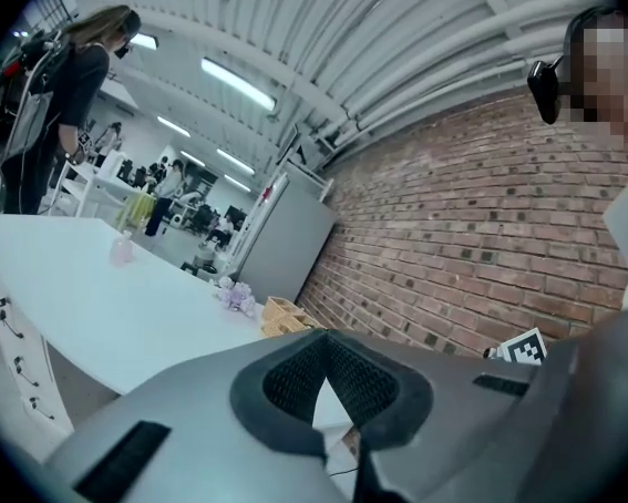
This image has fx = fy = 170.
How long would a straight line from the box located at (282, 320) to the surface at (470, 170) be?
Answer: 1.099 m
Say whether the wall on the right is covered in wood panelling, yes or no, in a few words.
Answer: No, it's brick.
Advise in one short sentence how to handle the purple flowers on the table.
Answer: Grip them lightly so the petals and stems aren't crushed.
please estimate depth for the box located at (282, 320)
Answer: 0.583 m
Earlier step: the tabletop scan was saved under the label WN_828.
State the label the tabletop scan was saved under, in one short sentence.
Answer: The tabletop scan was saved under the label WN_828.
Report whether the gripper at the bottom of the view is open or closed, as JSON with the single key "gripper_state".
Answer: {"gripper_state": "open"}
